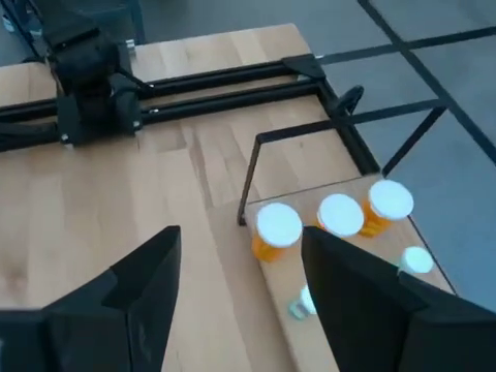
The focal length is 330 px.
- Reply with right or left: which side of the white cap at (278, 220) is the bottle at (389, 202) on in the image?
= right
- I'm curious, is the white cap at (278, 220) narrower than 8 cm?
= Yes.
